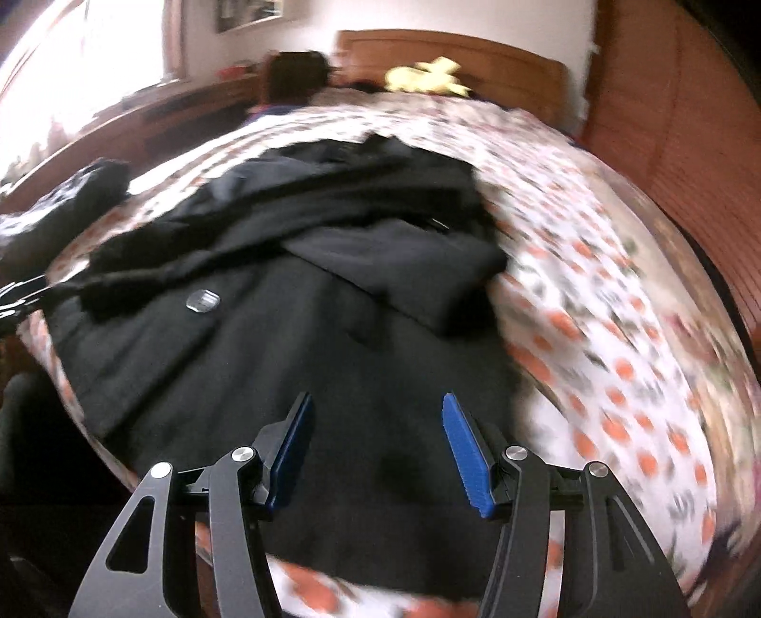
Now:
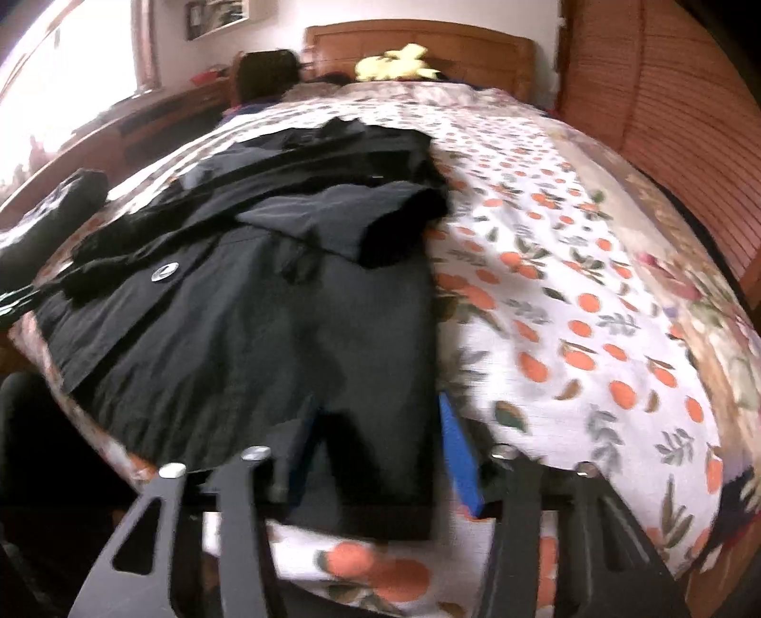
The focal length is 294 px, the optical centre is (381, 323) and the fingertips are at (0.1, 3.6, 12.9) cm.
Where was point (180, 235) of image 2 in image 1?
[218, 257]
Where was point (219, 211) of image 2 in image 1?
[264, 235]
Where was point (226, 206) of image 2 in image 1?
[272, 230]
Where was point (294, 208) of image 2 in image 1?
[355, 250]
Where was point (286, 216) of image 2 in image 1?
[350, 260]
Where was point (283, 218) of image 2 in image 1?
[348, 263]
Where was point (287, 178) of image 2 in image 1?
[338, 207]
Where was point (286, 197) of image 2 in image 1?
[340, 231]
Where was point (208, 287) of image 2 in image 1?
[259, 333]
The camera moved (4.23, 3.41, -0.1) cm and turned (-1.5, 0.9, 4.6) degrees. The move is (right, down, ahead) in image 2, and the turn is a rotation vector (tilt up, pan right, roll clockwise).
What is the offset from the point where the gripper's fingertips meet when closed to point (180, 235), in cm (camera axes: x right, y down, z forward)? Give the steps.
In image 1: (218, 257)
Lens distortion: too large to triangulate
Depth by eye ≈ 23.7 cm
Right of the camera ≈ -20.5 cm
Down from the camera ≈ -8.9 cm
From the fingertips = (right, down, depth) - fingertips = (-20.5, -8.9, 23.7) - (0.1, 3.6, 12.9) = (-20.6, -12.5, 10.8) cm
If I closed now, would that point be between the fingertips? no
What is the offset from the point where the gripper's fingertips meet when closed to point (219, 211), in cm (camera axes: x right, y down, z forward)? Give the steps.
In image 1: (264, 235)
Lens distortion: too large to triangulate
Depth by eye ≈ 24.9 cm
Right of the camera ≈ -16.5 cm
Down from the camera ≈ -11.4 cm
From the fingertips = (right, down, depth) - fingertips = (-16.5, -11.4, 24.9) - (0.1, 3.6, 12.9) = (-16.6, -15.0, 12.0) cm
If I closed now, would that point be between the fingertips? no
